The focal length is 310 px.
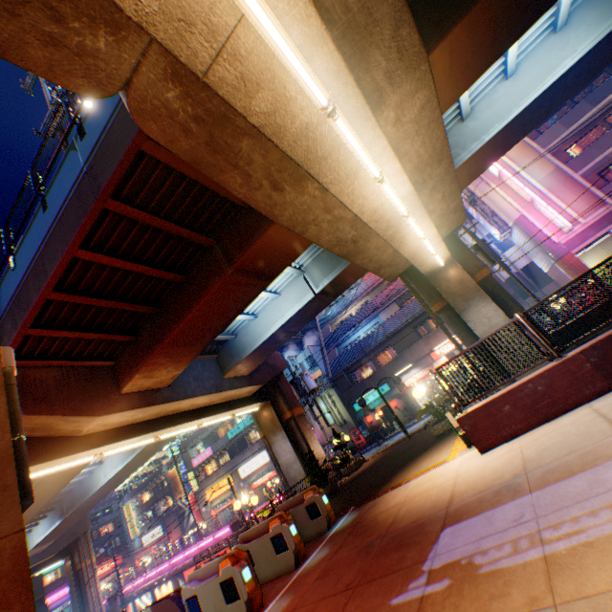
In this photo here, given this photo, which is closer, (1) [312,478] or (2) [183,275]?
(2) [183,275]

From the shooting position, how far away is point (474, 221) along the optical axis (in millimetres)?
31422

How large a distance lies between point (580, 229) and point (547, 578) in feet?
93.7

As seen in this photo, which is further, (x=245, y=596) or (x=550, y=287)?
(x=550, y=287)

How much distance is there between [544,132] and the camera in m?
24.7

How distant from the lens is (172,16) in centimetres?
312

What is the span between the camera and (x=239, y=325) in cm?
1639

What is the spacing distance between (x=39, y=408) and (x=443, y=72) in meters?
15.1

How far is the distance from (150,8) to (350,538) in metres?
9.74

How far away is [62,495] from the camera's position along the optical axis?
23.5 meters

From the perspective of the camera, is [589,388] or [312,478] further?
[312,478]

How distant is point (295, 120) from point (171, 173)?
4555mm

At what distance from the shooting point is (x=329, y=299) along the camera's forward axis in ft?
50.9

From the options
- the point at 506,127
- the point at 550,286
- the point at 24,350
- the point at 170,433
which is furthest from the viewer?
the point at 550,286

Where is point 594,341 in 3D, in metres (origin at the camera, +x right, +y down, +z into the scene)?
(6.08, 0.76, 6.46)

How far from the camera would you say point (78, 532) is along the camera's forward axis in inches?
1283

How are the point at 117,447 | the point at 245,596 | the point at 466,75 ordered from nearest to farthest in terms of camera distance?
the point at 245,596 < the point at 466,75 < the point at 117,447

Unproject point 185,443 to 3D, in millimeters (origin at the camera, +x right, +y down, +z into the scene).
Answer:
(-17517, 19871, 44312)

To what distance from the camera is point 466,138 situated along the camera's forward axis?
11.3 m

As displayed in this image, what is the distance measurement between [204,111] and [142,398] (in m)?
11.4

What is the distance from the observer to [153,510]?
45.8 metres

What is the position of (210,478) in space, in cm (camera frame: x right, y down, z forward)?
(-1278, 2318, 4109)

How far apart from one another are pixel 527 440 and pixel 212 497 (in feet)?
146
